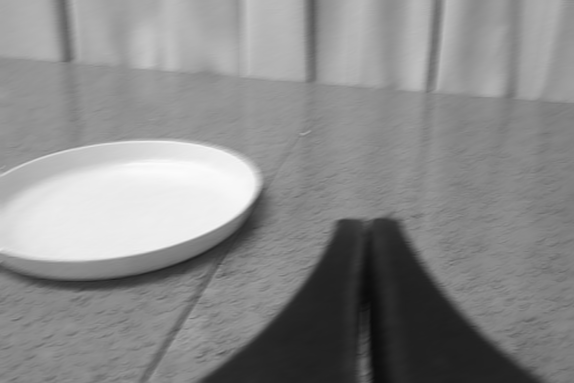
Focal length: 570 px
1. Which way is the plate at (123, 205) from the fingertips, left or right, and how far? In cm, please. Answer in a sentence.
My estimate is 18.0 centimeters to the left.
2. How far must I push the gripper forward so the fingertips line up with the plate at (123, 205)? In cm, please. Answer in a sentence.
It's 27.5 centimeters.
